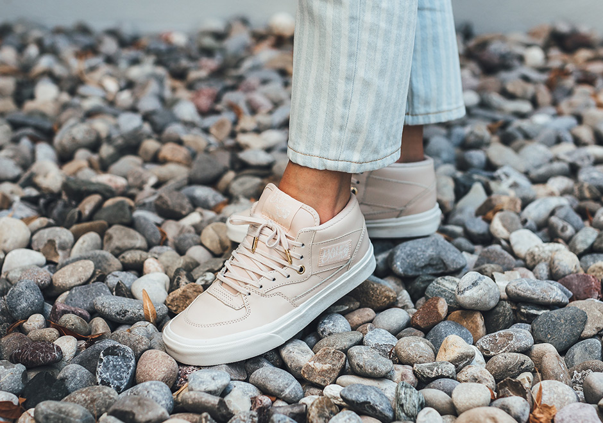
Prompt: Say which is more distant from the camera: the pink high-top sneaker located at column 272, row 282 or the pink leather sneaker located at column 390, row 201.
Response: pink leather sneaker

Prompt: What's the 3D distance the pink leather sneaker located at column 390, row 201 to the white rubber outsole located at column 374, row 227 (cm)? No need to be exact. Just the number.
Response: 4

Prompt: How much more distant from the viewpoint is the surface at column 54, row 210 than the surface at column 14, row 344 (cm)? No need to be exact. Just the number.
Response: 27

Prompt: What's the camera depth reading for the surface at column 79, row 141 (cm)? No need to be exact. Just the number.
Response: 121

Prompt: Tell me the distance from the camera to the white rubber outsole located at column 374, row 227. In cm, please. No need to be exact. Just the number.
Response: 93

